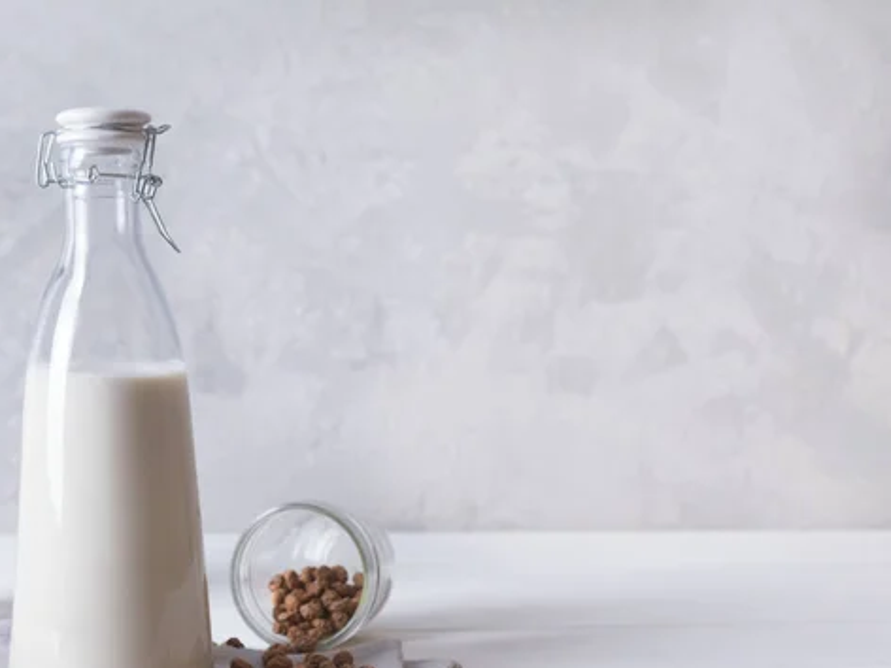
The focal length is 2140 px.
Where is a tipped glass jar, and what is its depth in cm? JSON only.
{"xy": [301, 551], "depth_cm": 107.8}
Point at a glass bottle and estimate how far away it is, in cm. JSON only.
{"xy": [106, 453], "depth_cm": 88.5}
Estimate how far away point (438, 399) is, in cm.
132.7
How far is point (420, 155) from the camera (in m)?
1.306
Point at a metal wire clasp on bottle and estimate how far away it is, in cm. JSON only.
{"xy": [95, 174], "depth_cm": 89.8}
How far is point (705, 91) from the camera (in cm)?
130.4
